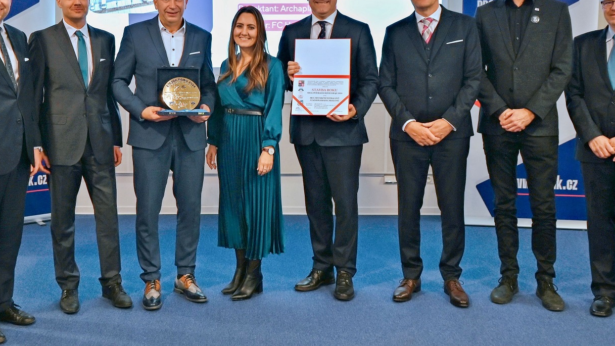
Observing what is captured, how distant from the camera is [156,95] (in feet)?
11.2

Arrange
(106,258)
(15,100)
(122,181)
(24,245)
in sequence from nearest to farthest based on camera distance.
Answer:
(15,100), (106,258), (24,245), (122,181)

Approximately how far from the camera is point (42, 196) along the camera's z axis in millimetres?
5448

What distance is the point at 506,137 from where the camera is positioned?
372 centimetres

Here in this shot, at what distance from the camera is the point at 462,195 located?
3.80m

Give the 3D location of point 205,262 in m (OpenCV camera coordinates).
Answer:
(-0.72, 0.63, 4.49)

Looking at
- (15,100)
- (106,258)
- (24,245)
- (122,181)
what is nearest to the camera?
(15,100)

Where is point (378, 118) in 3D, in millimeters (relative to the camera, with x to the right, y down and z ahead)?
(642, -511, 6037)

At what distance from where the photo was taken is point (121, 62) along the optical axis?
3.45 m

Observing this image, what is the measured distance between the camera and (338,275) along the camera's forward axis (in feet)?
12.7

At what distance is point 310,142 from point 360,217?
2479 millimetres

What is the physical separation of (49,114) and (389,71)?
6.34ft

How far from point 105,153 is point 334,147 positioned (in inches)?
50.8

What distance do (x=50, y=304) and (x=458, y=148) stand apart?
248 cm

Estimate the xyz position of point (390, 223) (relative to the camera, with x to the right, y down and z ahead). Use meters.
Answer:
(0.72, 0.44, 5.86)

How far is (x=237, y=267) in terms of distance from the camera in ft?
12.3

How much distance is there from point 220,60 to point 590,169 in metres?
3.28

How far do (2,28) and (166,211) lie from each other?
3.20 meters

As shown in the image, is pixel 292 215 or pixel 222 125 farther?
pixel 292 215

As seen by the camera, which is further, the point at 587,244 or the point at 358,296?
the point at 587,244

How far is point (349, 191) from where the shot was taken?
12.3ft

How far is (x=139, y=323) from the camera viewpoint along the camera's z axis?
3321mm

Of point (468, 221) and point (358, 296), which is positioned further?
point (468, 221)
